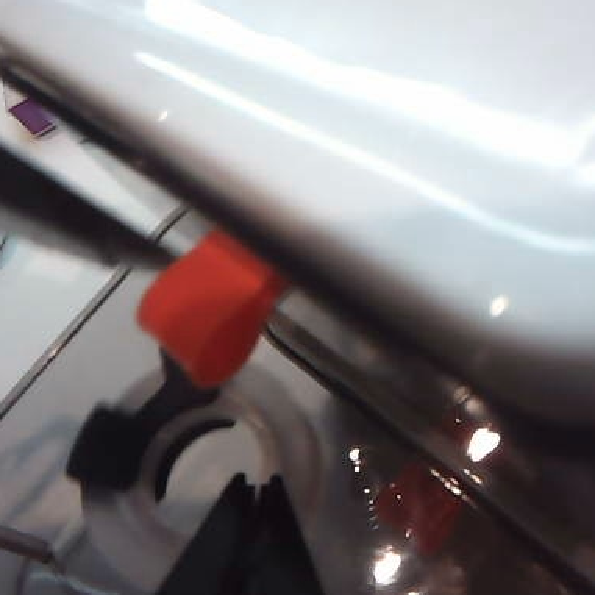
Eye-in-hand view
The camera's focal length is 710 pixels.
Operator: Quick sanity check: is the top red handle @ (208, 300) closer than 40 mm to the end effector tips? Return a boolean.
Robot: True
